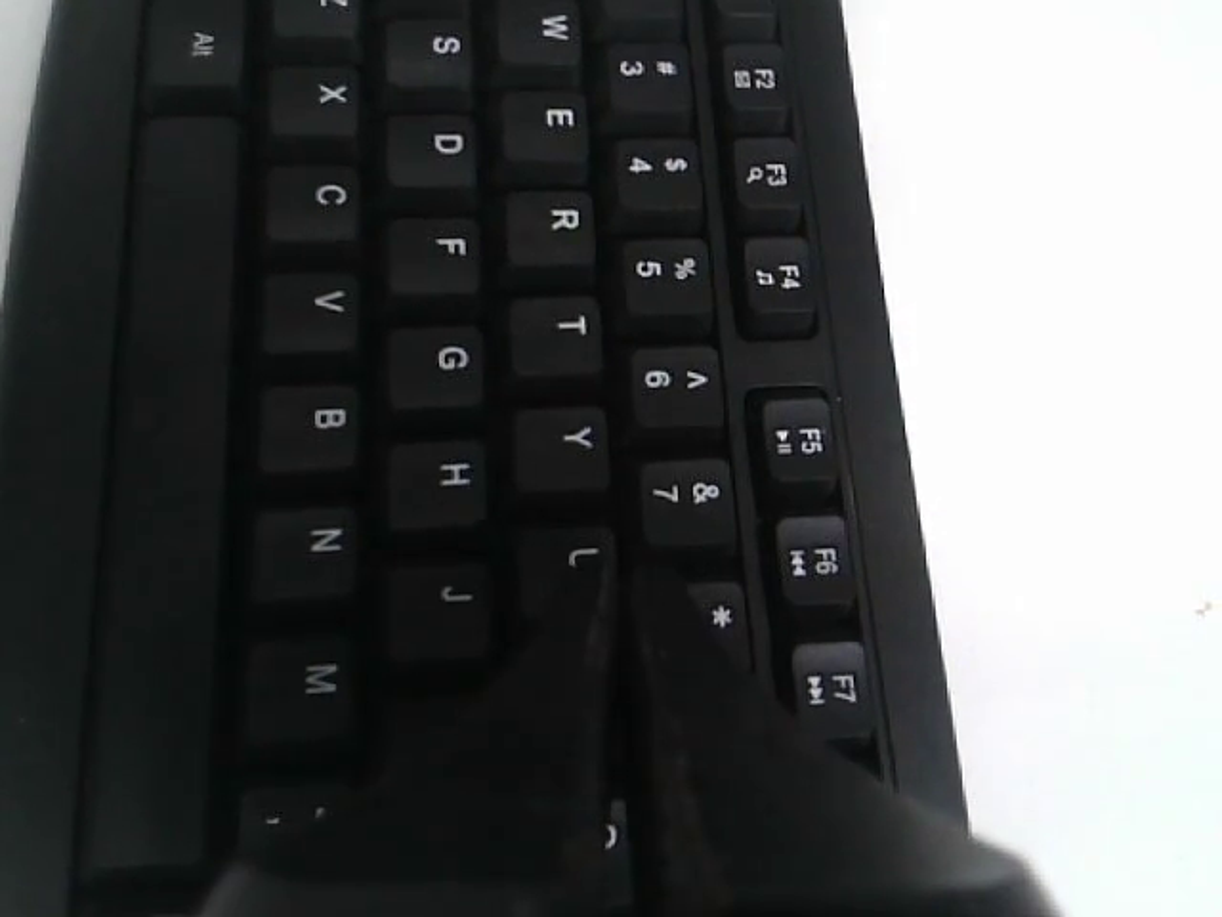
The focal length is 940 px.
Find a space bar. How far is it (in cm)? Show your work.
Position in the image: (155, 648)
Edge pixels: (143, 869), (184, 121)
Span in the image = sqrt((184 - 143)^2 + (869 - 121)^2) = 749 px
Physical span: about 11.2 cm
Depth = focal length * physical span / span in the image = 940 * 11.2 / 749 = 14.1 cm
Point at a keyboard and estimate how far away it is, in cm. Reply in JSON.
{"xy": [422, 310], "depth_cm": 15.1}
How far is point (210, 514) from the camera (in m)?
0.137
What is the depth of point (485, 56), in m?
0.165
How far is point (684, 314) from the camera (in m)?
0.153
